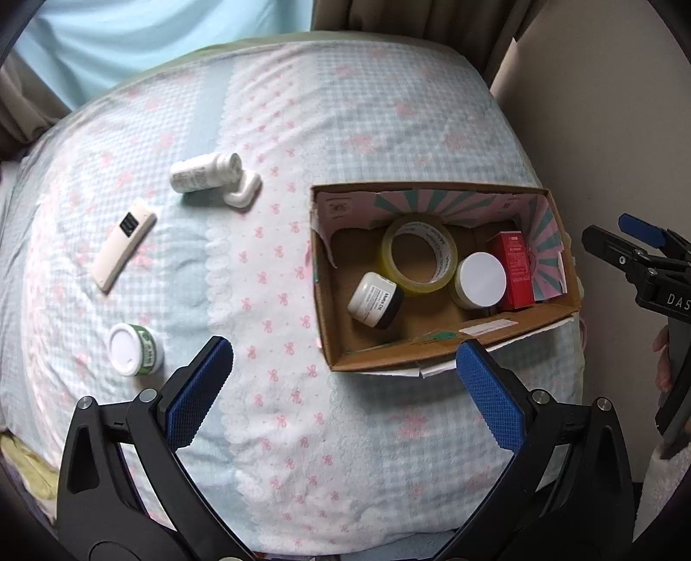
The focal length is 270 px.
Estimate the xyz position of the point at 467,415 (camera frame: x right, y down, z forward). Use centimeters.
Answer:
(14.3, 17.2, 24.8)

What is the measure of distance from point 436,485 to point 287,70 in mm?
676

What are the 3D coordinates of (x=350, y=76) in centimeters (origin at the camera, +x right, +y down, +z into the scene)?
(1.1, -33.0, 37.3)

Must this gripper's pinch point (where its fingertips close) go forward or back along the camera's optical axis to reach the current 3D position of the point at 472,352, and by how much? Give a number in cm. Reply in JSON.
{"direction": "back", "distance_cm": 3.4}

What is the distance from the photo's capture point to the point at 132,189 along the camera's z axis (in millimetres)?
320

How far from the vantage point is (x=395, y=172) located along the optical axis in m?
0.324

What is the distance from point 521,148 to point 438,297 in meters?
0.314

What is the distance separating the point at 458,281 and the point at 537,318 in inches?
3.88

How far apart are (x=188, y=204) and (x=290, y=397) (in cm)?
28.2

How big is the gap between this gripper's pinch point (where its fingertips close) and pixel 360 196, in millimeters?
146

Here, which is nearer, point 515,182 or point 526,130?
point 515,182

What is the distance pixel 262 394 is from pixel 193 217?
0.789 feet

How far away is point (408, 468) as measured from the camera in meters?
0.234

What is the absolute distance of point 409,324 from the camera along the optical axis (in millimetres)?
279

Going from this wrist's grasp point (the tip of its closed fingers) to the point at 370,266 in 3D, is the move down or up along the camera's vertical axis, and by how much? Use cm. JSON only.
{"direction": "up", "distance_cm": 3.6}

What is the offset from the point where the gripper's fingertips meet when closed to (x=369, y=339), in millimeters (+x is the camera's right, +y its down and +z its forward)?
(27, 42, 145)

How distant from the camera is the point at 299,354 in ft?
0.898

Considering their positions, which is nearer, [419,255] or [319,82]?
[419,255]

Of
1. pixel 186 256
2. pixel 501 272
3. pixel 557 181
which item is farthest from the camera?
pixel 557 181

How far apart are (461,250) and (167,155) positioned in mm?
460

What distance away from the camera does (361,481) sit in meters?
0.230

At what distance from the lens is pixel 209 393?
0.274 ft

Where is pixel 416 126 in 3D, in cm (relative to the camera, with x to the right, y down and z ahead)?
(10.8, -20.9, 34.5)

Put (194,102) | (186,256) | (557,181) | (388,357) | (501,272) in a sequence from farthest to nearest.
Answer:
(557,181)
(194,102)
(186,256)
(501,272)
(388,357)

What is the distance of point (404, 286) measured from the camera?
261 mm

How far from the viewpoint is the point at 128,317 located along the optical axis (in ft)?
0.892
